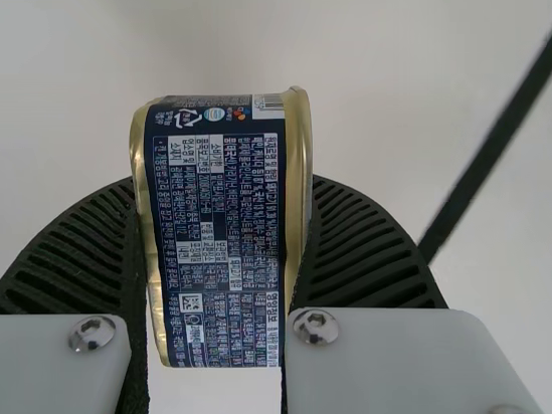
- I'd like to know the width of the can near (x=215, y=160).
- 4.4 centimeters
